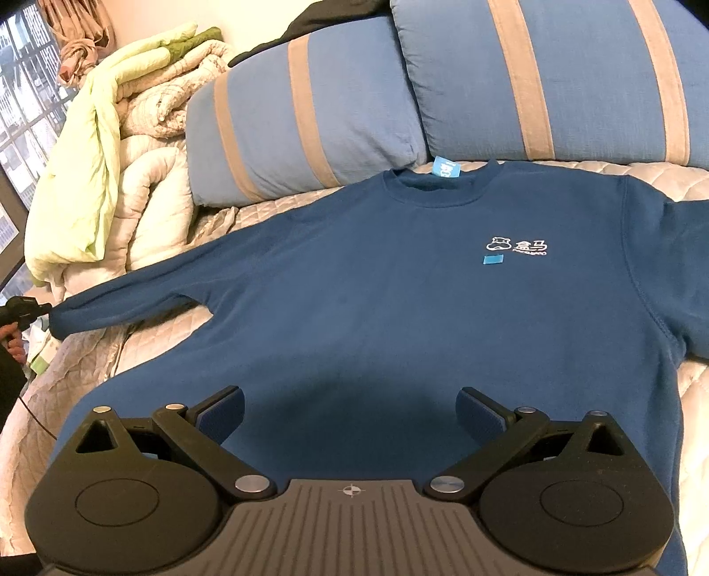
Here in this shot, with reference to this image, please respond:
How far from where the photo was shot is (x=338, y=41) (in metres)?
0.43

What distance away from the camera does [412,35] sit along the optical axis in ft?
1.19

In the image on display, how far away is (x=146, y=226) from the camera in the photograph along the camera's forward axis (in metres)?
0.64

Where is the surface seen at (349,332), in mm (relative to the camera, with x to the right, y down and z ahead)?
(-3, 18, 284)

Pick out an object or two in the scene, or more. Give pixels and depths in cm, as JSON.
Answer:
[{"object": "dark blue sweatshirt", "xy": [399, 288], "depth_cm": 30.4}]

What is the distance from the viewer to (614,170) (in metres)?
0.29

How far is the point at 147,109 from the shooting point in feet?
1.96

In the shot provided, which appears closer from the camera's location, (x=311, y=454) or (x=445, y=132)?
(x=311, y=454)

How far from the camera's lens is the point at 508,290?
0.826ft

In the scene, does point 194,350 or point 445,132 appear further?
point 445,132

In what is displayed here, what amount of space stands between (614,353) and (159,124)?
0.95 metres

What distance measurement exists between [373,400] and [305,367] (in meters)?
0.07

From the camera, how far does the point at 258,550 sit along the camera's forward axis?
0.04 metres

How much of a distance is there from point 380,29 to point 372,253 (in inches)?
16.12

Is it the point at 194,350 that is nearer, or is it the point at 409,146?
the point at 194,350

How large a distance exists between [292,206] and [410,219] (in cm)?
32.4

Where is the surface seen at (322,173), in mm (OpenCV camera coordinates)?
(-56, -253, 577)

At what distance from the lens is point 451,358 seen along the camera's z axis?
0.739 feet
